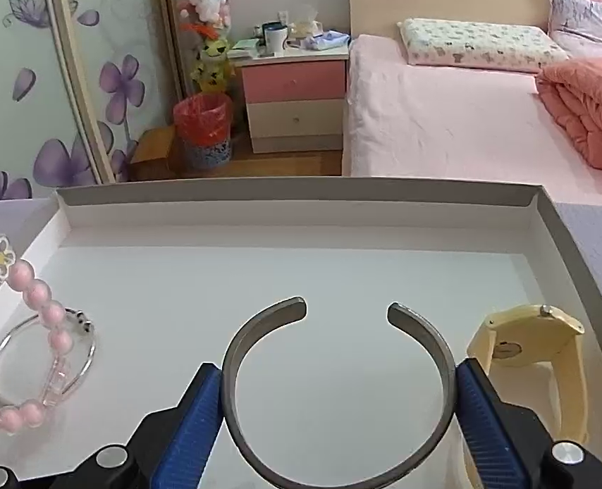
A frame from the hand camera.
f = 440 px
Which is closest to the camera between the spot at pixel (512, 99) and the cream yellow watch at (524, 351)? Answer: the cream yellow watch at (524, 351)
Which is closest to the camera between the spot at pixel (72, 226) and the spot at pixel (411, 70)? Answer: the spot at pixel (72, 226)
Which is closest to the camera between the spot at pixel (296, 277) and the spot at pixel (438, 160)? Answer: the spot at pixel (296, 277)
